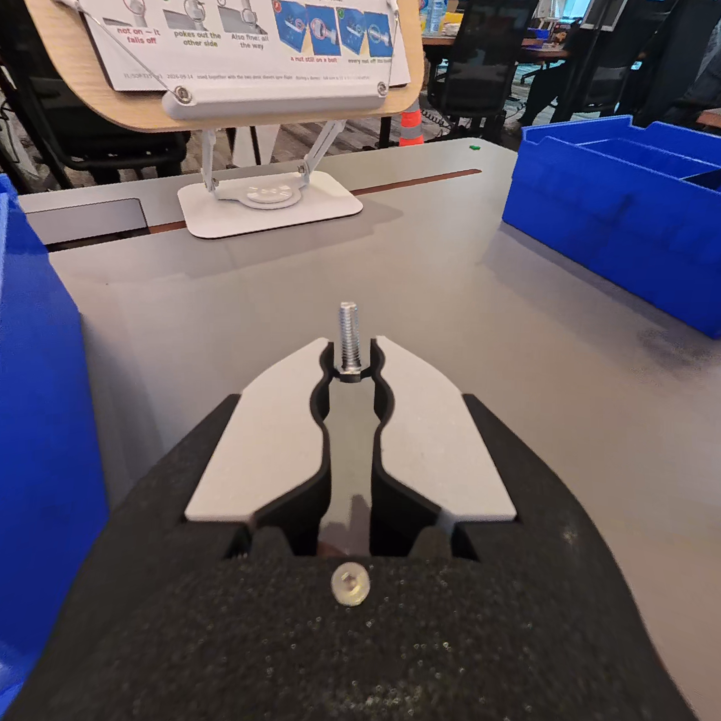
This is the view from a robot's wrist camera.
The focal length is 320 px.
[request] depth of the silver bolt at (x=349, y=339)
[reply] 11.9 cm
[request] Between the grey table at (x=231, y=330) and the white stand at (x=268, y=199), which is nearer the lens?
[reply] the grey table
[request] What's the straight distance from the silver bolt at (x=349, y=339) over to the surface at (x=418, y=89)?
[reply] 39.7 cm
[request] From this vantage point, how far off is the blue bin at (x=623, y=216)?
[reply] 31.2 cm
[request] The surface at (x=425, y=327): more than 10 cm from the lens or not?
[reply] yes
